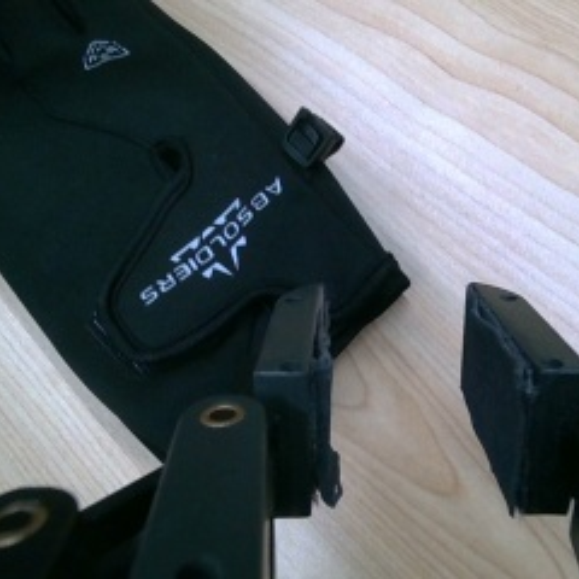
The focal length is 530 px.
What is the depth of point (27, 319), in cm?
18.0
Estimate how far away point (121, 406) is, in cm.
14.3
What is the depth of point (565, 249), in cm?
17.1
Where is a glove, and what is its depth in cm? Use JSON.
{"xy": [117, 206], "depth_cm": 15.6}
